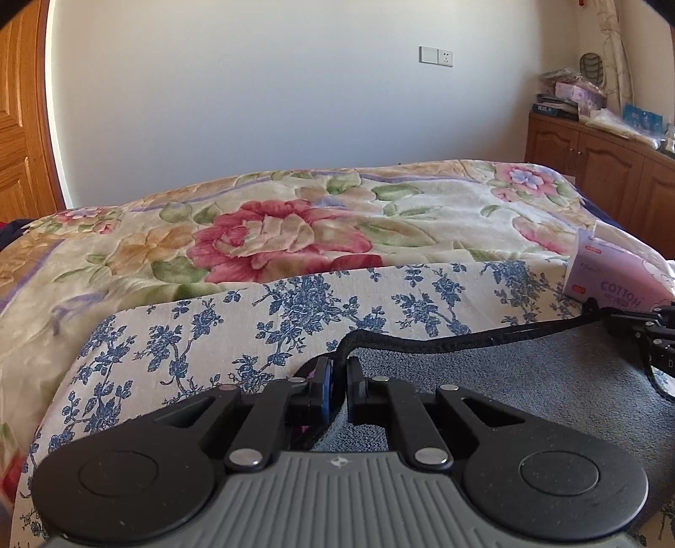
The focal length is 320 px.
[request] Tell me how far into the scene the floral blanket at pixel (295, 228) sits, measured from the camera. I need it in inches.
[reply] 17 in.
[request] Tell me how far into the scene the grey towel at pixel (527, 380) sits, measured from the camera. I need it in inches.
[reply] 7 in.
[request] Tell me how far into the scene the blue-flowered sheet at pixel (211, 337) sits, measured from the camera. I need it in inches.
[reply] 9 in.
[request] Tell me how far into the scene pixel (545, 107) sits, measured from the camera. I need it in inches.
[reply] 44 in.
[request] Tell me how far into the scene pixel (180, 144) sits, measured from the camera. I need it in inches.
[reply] 45 in.
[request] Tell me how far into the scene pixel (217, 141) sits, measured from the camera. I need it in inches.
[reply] 46 in.
